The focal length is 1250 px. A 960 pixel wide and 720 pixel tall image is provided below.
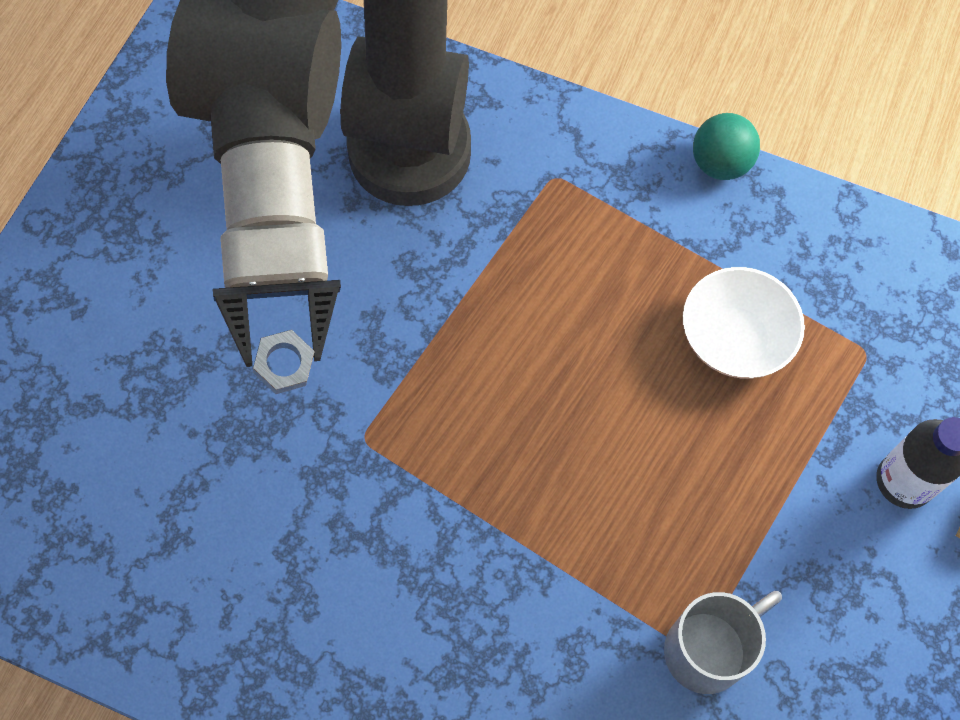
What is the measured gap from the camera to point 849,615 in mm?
1106

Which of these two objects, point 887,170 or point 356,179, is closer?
point 356,179

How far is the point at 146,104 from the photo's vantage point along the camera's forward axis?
130.5 cm

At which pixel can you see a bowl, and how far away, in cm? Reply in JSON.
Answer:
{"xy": [743, 322], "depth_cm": 121.1}

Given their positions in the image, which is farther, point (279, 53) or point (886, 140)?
point (886, 140)

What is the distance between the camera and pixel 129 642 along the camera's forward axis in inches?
42.88

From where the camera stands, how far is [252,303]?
121.7 centimetres

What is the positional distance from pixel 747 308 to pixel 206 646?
0.596 m

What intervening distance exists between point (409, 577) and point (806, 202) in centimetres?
55.2

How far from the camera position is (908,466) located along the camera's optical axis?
3.544ft

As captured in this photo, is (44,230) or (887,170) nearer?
(44,230)

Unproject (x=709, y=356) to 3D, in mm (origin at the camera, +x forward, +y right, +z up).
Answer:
(1191, 219, 3)

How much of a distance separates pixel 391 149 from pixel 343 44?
0.623 ft

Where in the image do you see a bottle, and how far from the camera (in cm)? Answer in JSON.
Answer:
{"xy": [921, 464], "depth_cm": 106.4}

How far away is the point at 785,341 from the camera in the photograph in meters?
1.190

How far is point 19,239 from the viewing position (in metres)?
1.241

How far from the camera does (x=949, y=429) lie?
1.040 m

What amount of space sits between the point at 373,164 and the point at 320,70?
0.338 meters

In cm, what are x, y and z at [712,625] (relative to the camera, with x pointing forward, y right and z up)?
(109.7, 20.4, -23.3)
